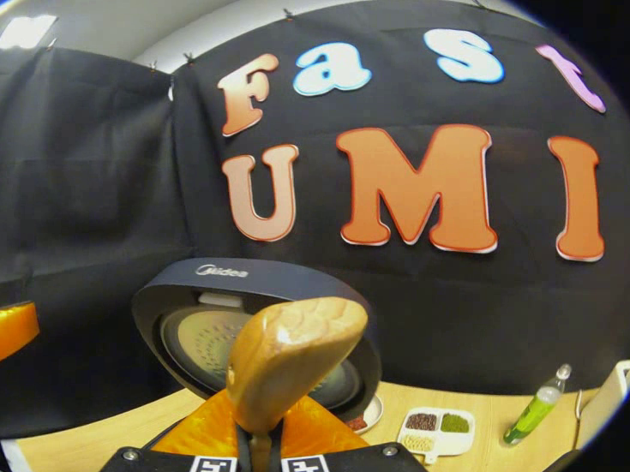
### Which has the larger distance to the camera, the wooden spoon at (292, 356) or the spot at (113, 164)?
The spot at (113, 164) is the more distant one.

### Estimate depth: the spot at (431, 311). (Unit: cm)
I'd say 55.7 centimeters.

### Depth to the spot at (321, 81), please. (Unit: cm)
The depth is 61.0 centimeters.

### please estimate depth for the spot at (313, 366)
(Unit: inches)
The spot at (313, 366) sits about 2.9 inches away.

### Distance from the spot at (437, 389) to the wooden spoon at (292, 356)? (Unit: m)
Straight line: 0.678 meters.

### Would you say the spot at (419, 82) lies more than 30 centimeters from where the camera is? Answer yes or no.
yes

